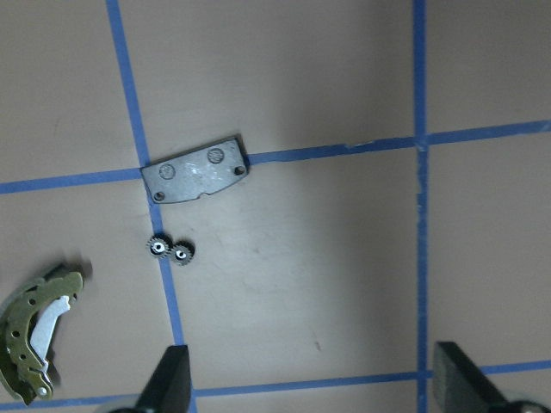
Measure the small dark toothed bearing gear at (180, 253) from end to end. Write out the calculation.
Real size: about 2.2 cm
Opposite edges: (173, 261), (190, 244)
Size in the image = sqrt((190 - 173)^2 + (261 - 244)^2) = 24 px
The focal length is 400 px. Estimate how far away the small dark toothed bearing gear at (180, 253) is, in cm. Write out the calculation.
Distance = focal length * real size / size in the image = 400 * 2.2 / 24 = 36.7 cm
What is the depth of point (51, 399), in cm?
42.7
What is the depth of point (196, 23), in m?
0.32
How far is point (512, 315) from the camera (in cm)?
38.7
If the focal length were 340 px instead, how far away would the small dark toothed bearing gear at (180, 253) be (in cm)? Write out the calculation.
Distance = focal length * real size / size in the image = 340 * 2.2 / 24 = 31.2 cm
